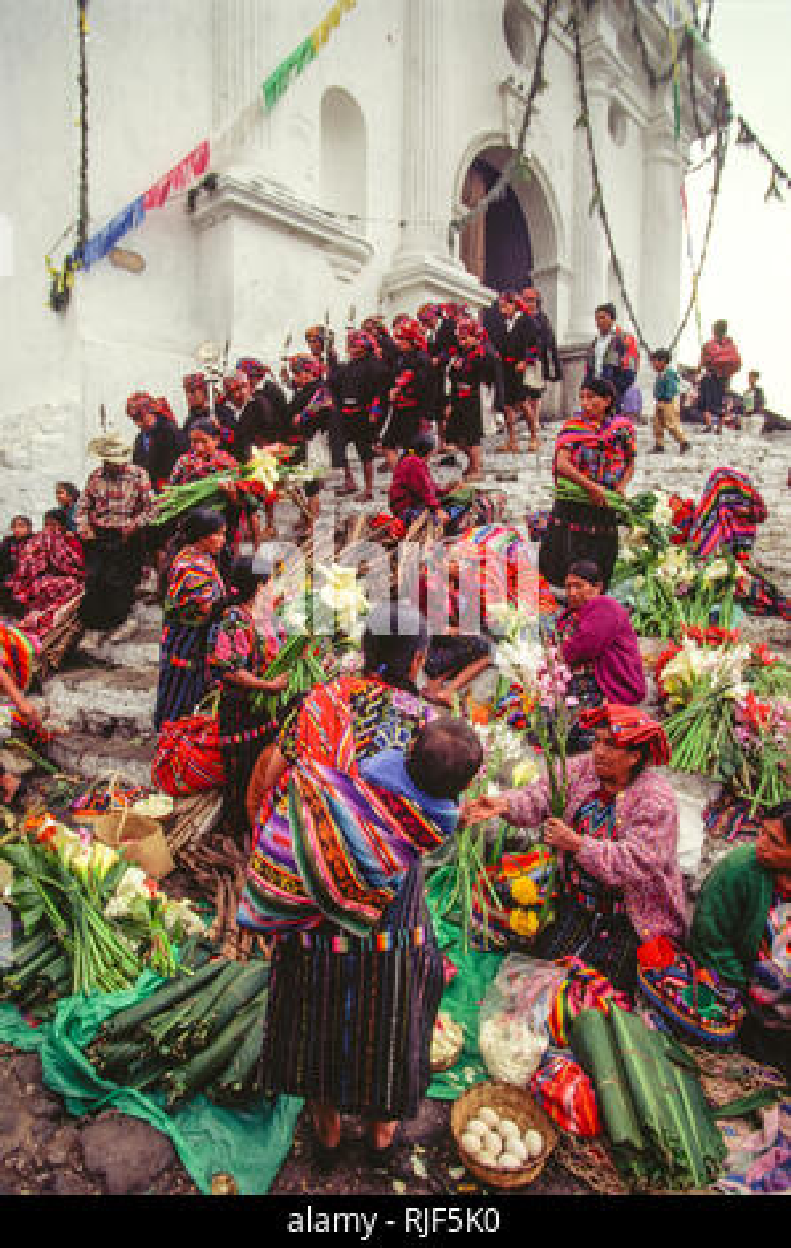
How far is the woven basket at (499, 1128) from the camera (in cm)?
220.3
